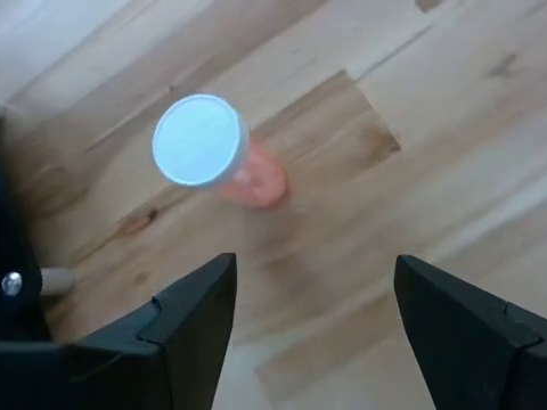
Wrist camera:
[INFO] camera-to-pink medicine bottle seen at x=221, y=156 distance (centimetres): 10
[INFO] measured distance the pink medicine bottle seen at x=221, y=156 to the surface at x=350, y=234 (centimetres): 7
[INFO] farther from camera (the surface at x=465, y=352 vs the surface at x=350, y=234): surface at x=350, y=234
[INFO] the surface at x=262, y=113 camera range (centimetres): 17
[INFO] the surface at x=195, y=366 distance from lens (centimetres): 7
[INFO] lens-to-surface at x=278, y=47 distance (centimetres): 17
